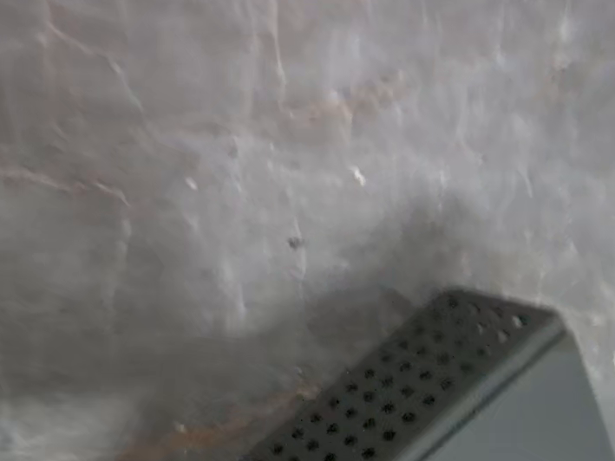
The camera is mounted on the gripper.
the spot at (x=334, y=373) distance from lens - 13.8cm
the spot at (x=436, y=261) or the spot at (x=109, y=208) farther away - the spot at (x=436, y=261)
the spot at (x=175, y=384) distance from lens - 11.5cm
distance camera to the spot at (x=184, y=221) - 11.3cm
